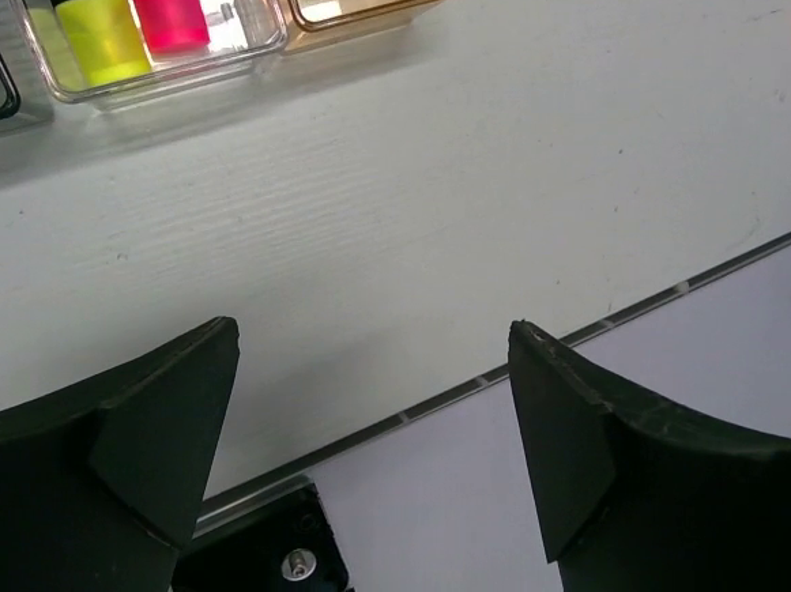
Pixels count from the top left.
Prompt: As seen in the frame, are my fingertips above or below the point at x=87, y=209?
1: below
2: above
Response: 1

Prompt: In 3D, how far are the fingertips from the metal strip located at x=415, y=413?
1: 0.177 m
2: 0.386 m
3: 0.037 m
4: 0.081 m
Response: 1

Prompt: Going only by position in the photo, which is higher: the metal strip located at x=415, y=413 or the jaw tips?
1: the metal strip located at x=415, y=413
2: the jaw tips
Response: 2

